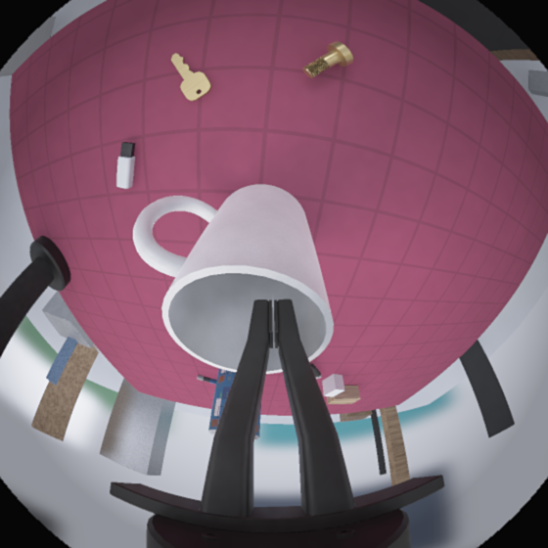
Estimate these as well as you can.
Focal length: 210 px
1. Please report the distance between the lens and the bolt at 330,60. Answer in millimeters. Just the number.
80
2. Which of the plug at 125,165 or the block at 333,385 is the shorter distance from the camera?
plug
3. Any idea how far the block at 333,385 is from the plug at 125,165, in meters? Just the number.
0.404
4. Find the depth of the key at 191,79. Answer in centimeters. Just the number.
9.4
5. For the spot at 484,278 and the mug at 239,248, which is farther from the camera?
spot at 484,278
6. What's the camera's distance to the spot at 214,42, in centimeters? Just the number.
7.9
